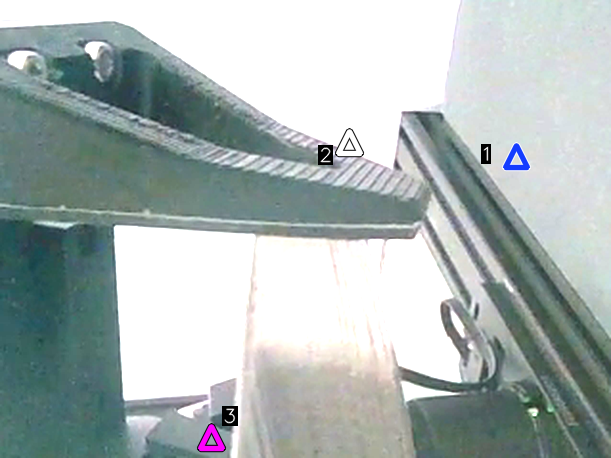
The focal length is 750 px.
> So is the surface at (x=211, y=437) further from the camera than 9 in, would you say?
nope
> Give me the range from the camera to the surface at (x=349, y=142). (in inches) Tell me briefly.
Looks like 23.5 in.
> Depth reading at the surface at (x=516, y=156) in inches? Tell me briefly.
Close to 15.2 in.
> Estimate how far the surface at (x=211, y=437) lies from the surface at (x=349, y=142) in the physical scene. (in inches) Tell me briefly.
Somewhere around 17.3 in.
